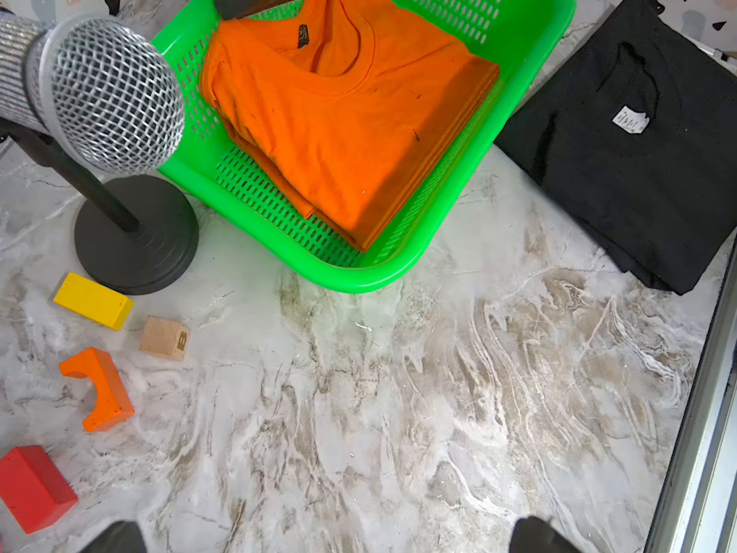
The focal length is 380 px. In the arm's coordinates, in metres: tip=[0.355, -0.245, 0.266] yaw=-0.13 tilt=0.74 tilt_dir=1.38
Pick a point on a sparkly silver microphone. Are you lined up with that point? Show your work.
Sparkly silver microphone: at (77, 78)
Spot straight below the gripper: (316, 462)
Gap right in the picture ~ -0.087 m
Gap up in the picture ~ 0.134 m
Picture right, in the arm's axes = (cos(yaw), sin(yaw)) = (cos(-0.13), sin(-0.13)) = (0.992, -0.130)
Picture up, in the arm's axes = (-sin(yaw), cos(yaw)) = (0.130, 0.992)
Move = gap right * picture right + gap up * picture up = -0.087 * (0.992, -0.130) + 0.134 * (0.130, 0.992) = (-0.069, 0.144) m
Goal = tip + move = (0.355, -0.245) + (-0.069, 0.144) = (0.286, -0.101) m
Distance to move = sqrt((-0.069)**2 + 0.144**2) = 0.160 m
Lined up (within 0.02 m)? 0.160 >= 0.02, so no
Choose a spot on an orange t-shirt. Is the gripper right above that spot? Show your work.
Orange t-shirt: at (346, 90)
Spot straight below the gripper: (316, 462)
Gap right in the picture ~ 0.028 m
Gap up in the picture ~ 0.334 m
Picture right, in the arm's axes = (cos(yaw), sin(yaw)) = (cos(-0.13), sin(-0.13)) = (0.992, -0.130)
Picture up, in the arm's axes = (-sin(yaw), cos(yaw)) = (0.130, 0.992)
Move = gap right * picture right + gap up * picture up = 0.028 * (0.992, -0.130) + 0.334 * (0.130, 0.992) = (0.071, 0.328) m
Goal = tip + move = (0.355, -0.245) + (0.071, 0.328) = (0.426, 0.083) m
Distance to move = sqrt(0.071**2 + 0.328**2) = 0.336 m
Lined up (within 0.02 m)? 0.336 >= 0.02, so no
